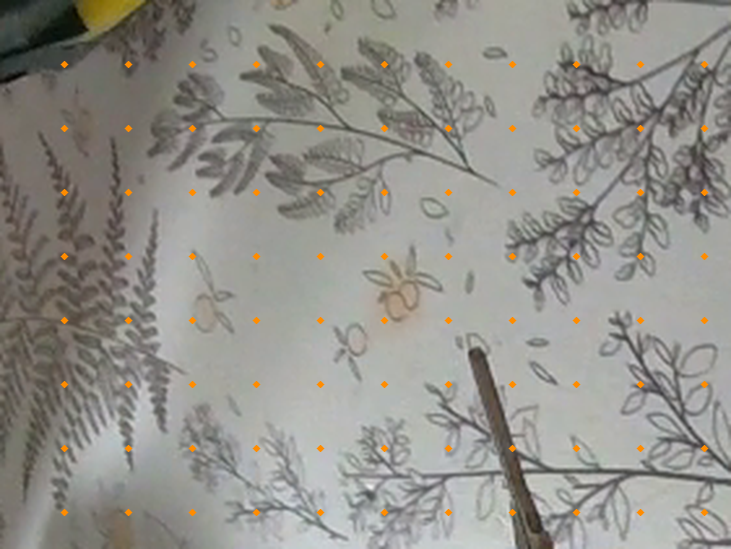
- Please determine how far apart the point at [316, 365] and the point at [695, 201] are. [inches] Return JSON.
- {"answer_in": 3.5}
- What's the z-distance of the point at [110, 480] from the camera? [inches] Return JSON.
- {"answer_in": 10.3}
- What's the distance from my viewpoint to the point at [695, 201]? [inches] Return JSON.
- {"answer_in": 5.0}
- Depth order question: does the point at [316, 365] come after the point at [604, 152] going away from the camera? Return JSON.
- {"answer": true}
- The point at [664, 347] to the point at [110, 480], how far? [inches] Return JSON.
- {"answer_in": 6.7}
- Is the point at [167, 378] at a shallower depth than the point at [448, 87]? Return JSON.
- {"answer": false}
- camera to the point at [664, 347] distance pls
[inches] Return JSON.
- {"answer_in": 5.1}
